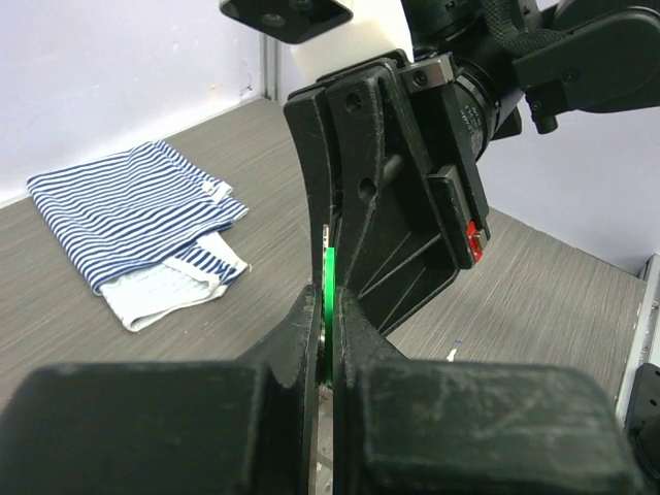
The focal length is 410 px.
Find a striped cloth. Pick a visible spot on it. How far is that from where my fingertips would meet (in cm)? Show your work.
Where the fingertips would meet: at (324, 295), depth ≈ 14.9 cm
Striped cloth: at (136, 216), depth ≈ 50.9 cm
Forward = object depth − fingertip depth = 50.9 − 14.9 = 36.0 cm
Right of the fingertips ≈ -24.3 cm
Down from the fingertips ≈ -5.9 cm
Straight-line distance = √(forward² + right² + down²) = √(36.0² + (-24.3)² + (-5.9)²) = 43.8 cm
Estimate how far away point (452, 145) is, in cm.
16.7
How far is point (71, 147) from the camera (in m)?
0.579
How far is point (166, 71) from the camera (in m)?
0.639
